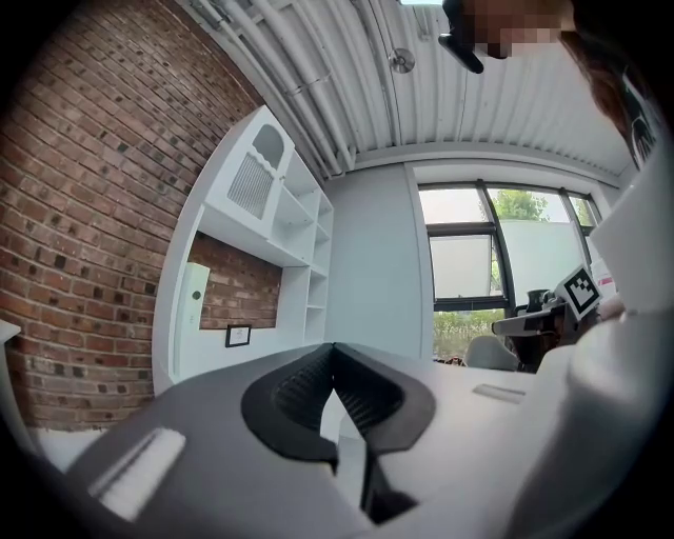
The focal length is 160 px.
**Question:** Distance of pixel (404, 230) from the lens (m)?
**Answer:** 1.47 metres from the camera.

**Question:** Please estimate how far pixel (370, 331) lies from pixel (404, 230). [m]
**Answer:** The distance is about 1.02 metres.

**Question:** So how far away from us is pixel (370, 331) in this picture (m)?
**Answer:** I'd estimate 1.32 metres.

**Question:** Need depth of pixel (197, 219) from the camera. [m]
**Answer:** The depth is 0.38 metres.

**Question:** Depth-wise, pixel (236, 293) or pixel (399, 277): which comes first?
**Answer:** That's pixel (236, 293).

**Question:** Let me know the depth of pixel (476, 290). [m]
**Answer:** 1.37 metres.

